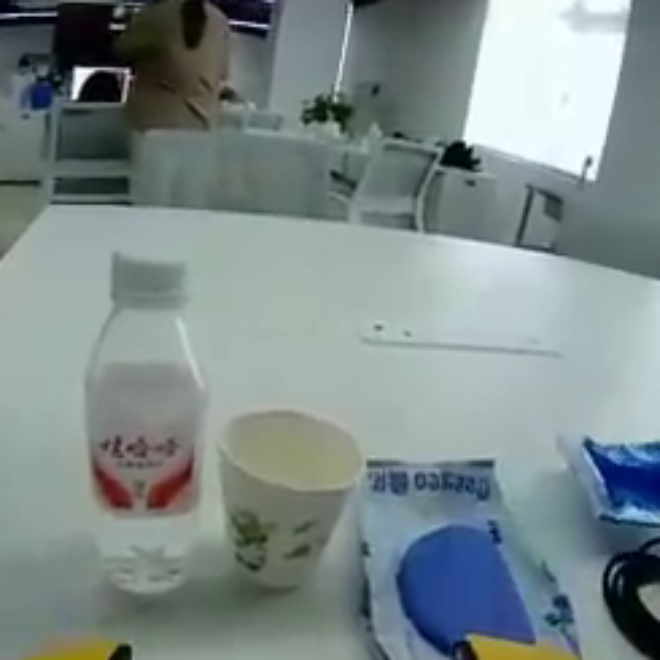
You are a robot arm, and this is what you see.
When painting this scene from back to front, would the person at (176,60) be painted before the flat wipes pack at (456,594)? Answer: yes
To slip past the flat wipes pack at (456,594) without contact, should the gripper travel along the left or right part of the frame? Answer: left
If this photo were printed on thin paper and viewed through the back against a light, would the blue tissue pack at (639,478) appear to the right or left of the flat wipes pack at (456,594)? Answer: left
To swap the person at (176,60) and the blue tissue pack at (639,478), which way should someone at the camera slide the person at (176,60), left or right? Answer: right
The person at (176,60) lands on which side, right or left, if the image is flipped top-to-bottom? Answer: left
